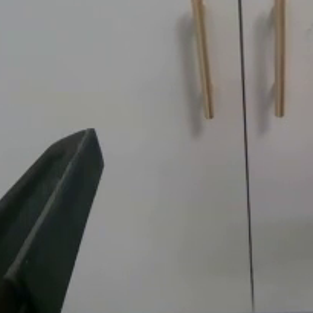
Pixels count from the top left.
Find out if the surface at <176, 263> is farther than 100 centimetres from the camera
no
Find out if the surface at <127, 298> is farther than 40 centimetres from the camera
yes
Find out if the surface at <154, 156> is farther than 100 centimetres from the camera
no
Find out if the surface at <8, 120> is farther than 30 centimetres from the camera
yes
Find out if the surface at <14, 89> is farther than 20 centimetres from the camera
yes
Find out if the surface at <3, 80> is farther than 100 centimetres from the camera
no
